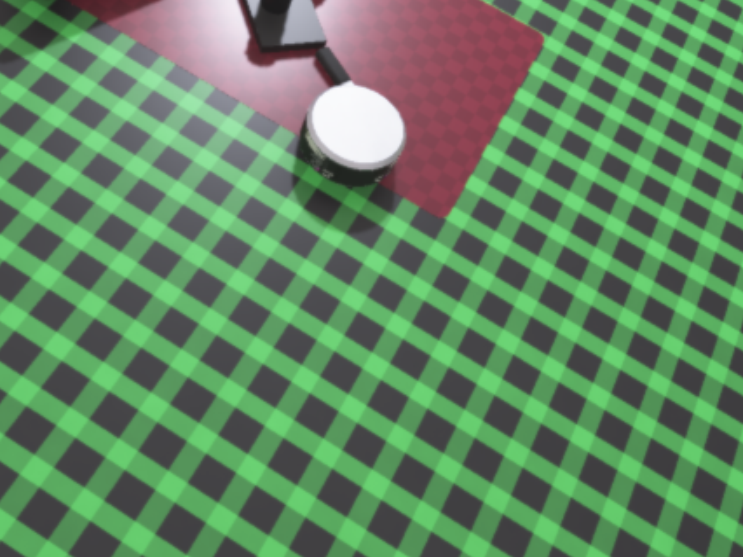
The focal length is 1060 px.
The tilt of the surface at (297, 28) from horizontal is 0 degrees.
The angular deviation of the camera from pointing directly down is 33 degrees.
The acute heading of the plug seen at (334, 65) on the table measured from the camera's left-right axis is 57 degrees.
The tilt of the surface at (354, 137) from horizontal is 0 degrees.
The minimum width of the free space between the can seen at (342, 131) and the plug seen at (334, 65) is 0.9cm.
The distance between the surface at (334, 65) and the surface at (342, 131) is 9.3cm.
